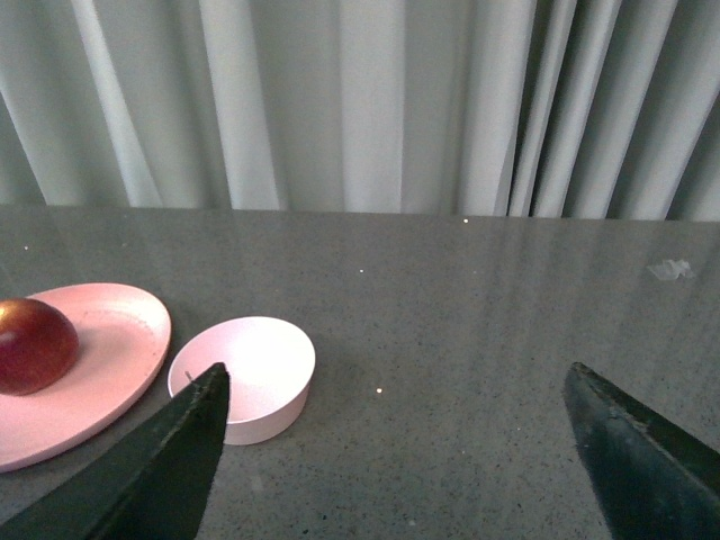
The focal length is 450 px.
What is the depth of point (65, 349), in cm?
41.3
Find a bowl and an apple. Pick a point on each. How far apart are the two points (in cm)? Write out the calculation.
Bowl: pixel (266, 353), depth: about 43.3 cm
Apple: pixel (38, 338), depth: about 39.0 cm
Gap in the image plane: about 19.3 cm
Depth gap = 43.3 - 39.0 = 4.3 cm
Total distance = sqrt(gap in the image plane^2 + depth gap^2) = sqrt(19.3^2 + 4.3^2) = 19.8 cm
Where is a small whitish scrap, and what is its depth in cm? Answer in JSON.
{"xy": [668, 270], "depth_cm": 57.7}
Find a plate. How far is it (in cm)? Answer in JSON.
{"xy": [120, 321], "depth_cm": 48.9}
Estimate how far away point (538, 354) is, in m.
0.446
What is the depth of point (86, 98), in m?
0.674
